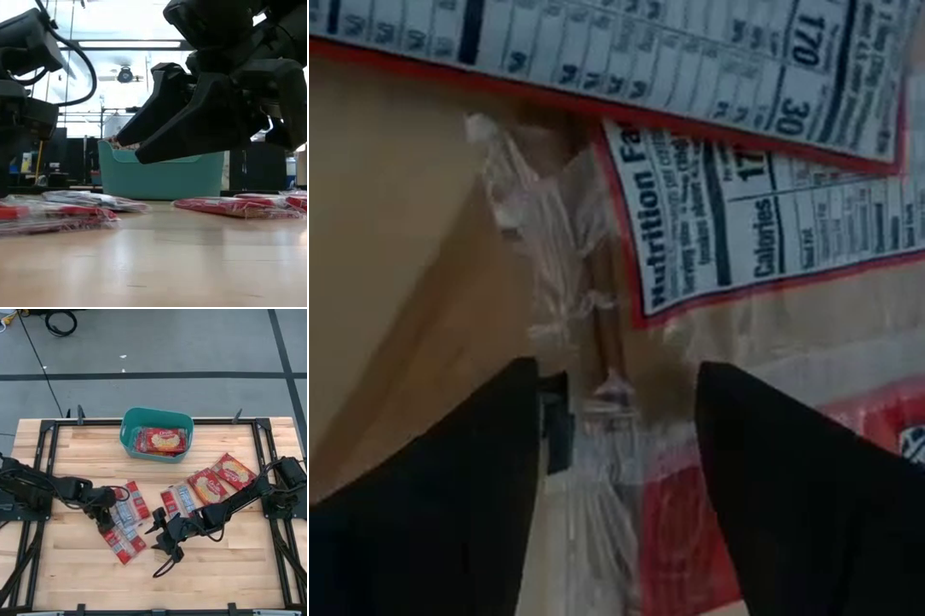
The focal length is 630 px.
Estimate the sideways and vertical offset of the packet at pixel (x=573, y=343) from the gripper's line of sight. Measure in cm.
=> left 1, up 1
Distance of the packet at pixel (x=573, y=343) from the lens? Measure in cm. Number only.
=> 11
